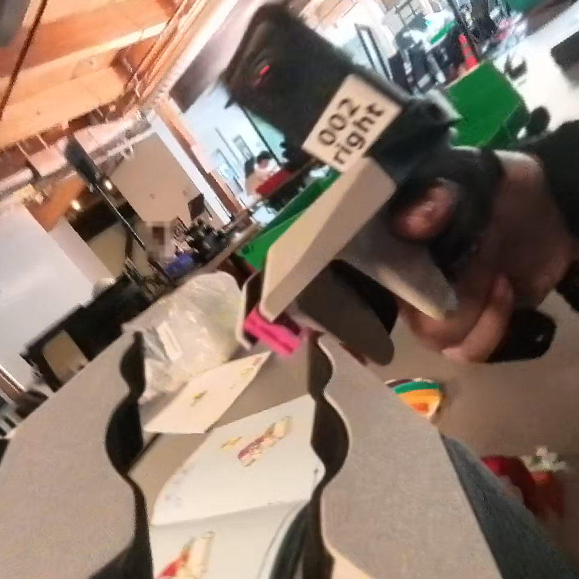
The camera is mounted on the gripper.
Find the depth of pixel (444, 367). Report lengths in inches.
~12.4in.
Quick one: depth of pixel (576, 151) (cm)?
~25.2cm.
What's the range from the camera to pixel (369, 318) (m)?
~0.199m.
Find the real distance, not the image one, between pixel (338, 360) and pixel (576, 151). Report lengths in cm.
~19.1cm.
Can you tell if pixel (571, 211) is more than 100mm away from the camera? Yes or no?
Yes.
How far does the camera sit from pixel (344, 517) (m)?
~0.073m.
